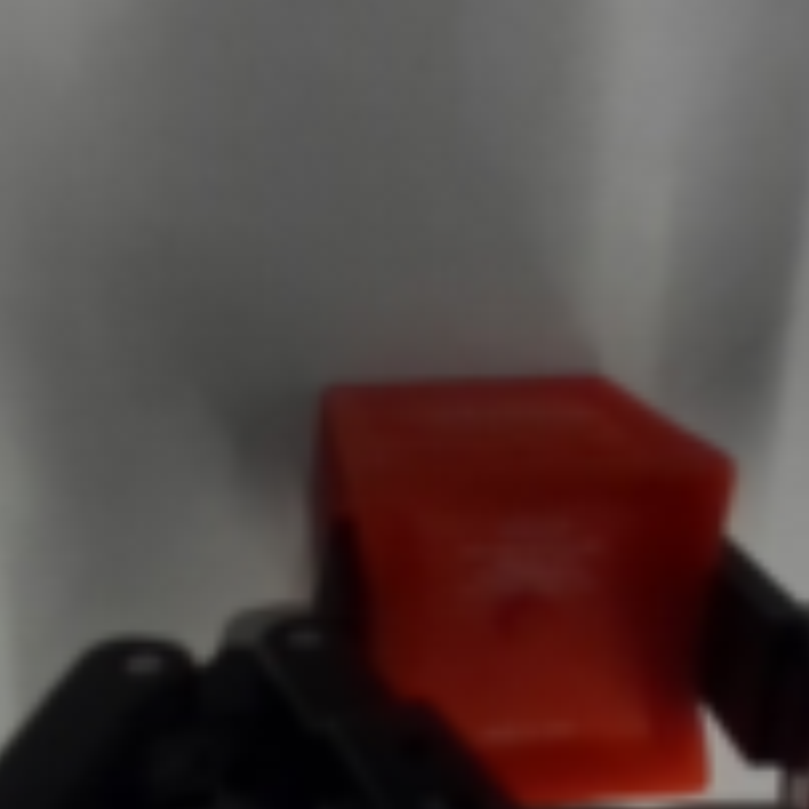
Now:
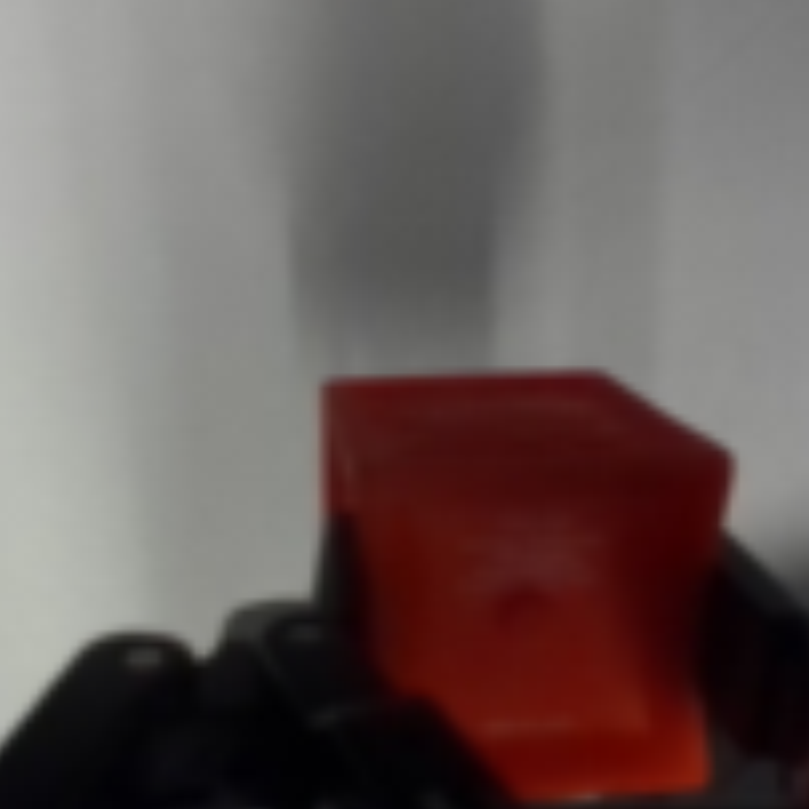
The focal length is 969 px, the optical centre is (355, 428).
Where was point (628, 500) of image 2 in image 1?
moved
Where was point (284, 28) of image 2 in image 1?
[236, 140]
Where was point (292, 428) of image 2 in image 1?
hidden
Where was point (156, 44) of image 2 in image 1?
[22, 151]
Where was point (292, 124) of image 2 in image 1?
[241, 289]
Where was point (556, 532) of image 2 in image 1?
moved
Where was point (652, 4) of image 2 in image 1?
[803, 144]
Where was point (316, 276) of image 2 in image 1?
[267, 518]
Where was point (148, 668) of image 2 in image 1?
on the gripper
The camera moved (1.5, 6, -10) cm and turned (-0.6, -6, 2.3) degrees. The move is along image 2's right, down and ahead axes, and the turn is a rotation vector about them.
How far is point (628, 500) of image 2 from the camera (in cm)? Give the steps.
In image 1: it moved, so can't triangulate
Depth by eye: about 13.3 cm
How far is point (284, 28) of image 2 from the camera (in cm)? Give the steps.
In image 1: (236, 140)
Lens distortion: small
With the camera's turn undone = (236, 140) rotated by (0.6, 6, -2.3) degrees = (326, 134)
Disparity in y = 134 - 28 = 106 px
Pixels from centre = 134 - 428 = -294 px
Depth = (focal length * move down - pixels from centre * move ahead) / disparity = (969 * 6 - (-294) * (-10)) / 106 = (5814 - 2940) / 106 = 2874 / 106 = 27.1 cm
